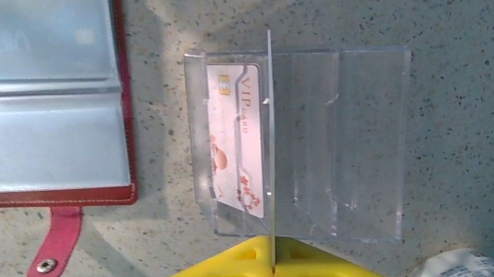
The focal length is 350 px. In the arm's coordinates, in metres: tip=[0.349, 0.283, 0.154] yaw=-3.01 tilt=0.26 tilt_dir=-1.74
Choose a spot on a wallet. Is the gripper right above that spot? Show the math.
Wallet: at (61, 136)
Going straight down, the gripper lands at: (259, 154)
Gap right in the image ~ -0.123 m
Gap up in the image ~ 0.004 m
Image right, in the arm's axes = (cos(yaw), sin(yaw)) = (cos(-3.01), sin(-3.01)) = (-0.991, -0.131)
Image up, in the arm's axes = (-sin(yaw), cos(yaw)) = (0.131, -0.991)
Move = gap right * image right + gap up * image up = -0.123 * (-0.991, -0.131) + 0.004 * (0.131, -0.991) = (0.122, 0.012) m
New position = tip + move = (0.349, 0.283) + (0.122, 0.012) = (0.471, 0.295) m
Length of the move = sqrt(0.122**2 + 0.012**2) = 0.123 m
Lined up (within 0.02 m)? 0.123 >= 0.02, so no
